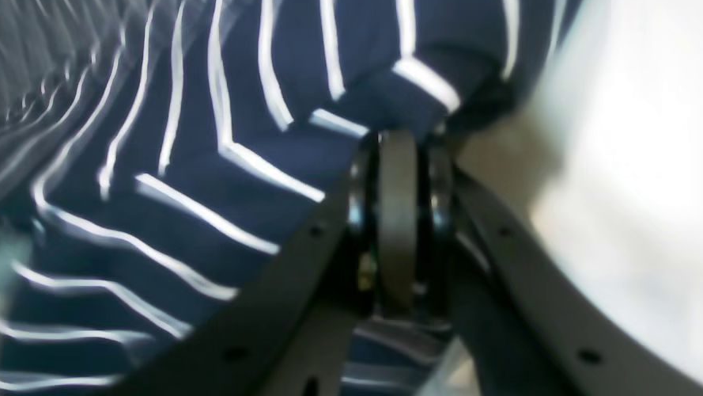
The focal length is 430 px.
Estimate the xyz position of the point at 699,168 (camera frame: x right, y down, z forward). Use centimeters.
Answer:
(14.9, -1.3, 16.8)

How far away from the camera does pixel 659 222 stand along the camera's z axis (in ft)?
0.573

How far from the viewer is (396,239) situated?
0.299ft

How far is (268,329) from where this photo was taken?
0.207 ft

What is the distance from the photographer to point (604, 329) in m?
0.057

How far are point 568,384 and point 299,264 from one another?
0.046 meters

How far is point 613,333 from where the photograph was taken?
0.184ft

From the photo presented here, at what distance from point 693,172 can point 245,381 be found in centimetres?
19.9

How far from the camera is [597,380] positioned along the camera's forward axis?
0.049m

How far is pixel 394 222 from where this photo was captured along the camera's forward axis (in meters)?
0.091

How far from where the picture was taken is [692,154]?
168mm

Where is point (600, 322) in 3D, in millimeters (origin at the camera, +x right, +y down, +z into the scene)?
(36, 18, 58)

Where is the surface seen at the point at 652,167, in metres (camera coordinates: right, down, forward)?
(0.133, -0.013, 0.175)

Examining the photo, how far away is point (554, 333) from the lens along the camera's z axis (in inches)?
2.24
